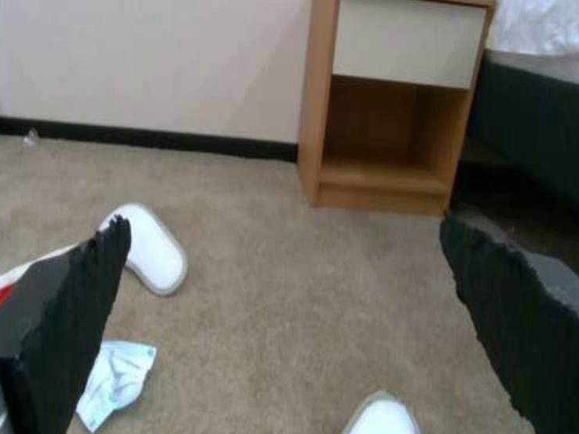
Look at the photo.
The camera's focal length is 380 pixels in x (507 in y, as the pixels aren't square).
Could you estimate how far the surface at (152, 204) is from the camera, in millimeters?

974 millimeters

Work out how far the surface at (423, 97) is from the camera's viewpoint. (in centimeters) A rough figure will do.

126 centimeters

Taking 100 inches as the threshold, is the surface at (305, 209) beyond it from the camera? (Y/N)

N

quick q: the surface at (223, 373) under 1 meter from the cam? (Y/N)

Y

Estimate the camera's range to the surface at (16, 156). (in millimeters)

1093 millimeters

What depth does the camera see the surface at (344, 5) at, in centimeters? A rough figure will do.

94 centimeters

